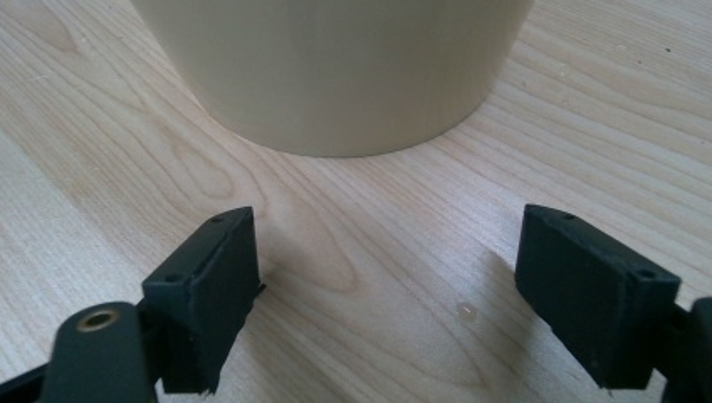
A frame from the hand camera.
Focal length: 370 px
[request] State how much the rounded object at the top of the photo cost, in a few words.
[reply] Can't tell from a photo.
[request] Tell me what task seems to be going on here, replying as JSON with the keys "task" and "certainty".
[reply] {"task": "possibly approaching a rounded beige object with an open gripper", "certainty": "low"}
[request] Report the depth value at point (168,135). Report lengths in millimeters.
[reply] 130
[request] Guess how far point (385,133) is from the lens. Report lengths in millimeters.
[reply] 116
[request] Tell me the distance from the camera to the tabletop at (353,252). Report lengths in millimeters.
[reply] 108
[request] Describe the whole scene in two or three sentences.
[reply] A smooth beige object with a curved base stands on a light surface with wood grain, and its upper part is cut off by the top of the photo. Two black gripper fingers reach in from the lower left and lower right, with an empty gap between them.
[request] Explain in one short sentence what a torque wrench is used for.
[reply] It tightens bolts or nuts to a chosen torque.
